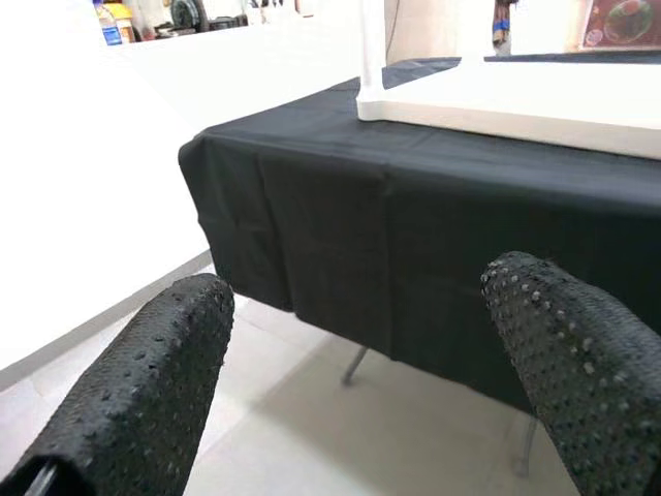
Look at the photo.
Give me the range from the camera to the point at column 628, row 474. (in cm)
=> 6.0 centimetres
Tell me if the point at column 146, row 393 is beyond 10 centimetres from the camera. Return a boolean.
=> false
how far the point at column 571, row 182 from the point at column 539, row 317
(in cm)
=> 40.8 centimetres
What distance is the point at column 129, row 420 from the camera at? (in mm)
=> 58 millimetres
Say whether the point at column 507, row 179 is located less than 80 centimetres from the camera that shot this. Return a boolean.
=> true
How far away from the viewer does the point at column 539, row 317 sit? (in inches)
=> 3.1 inches
